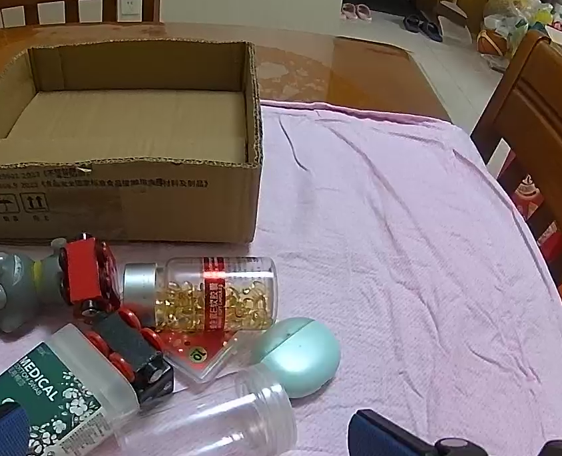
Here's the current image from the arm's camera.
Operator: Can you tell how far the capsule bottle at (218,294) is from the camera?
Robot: 11.3 in
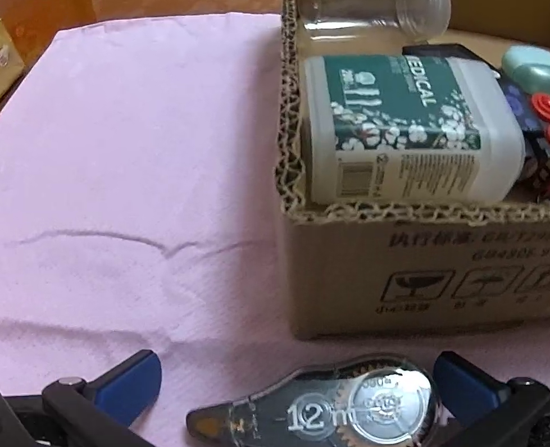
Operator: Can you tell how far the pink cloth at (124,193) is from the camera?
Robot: 7.9 in
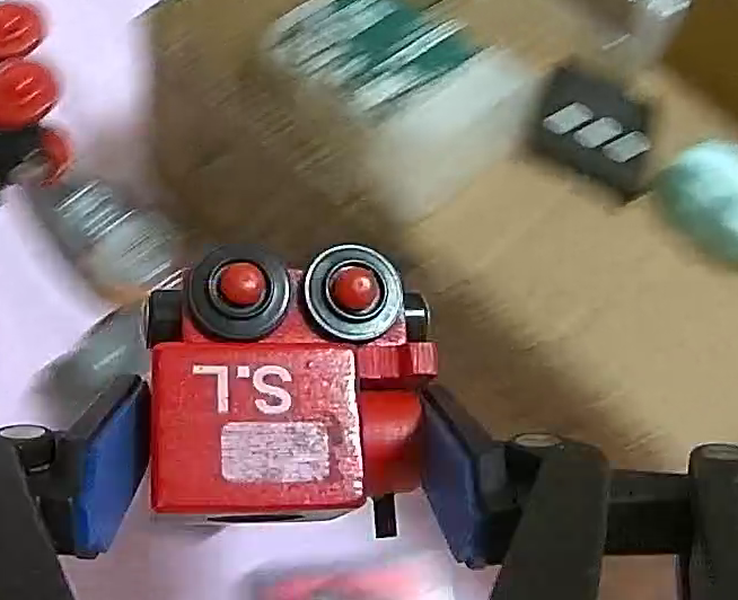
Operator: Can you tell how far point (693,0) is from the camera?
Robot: 14.5 in
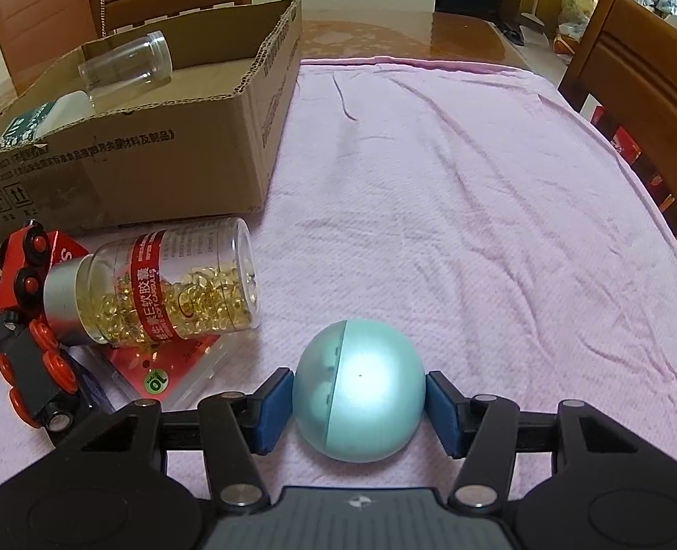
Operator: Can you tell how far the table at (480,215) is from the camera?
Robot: 8.7 in
